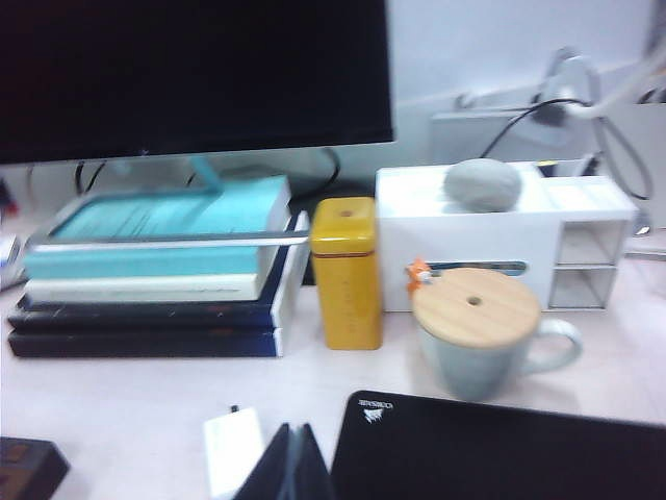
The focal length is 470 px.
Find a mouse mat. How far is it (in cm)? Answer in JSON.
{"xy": [500, 448], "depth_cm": 37.7}
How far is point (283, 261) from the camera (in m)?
0.540
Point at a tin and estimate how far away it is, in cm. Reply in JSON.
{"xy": [346, 271], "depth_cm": 42.9}
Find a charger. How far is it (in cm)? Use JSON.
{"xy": [233, 450], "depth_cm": 37.6}
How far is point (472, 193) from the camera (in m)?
0.444
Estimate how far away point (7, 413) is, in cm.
46.4
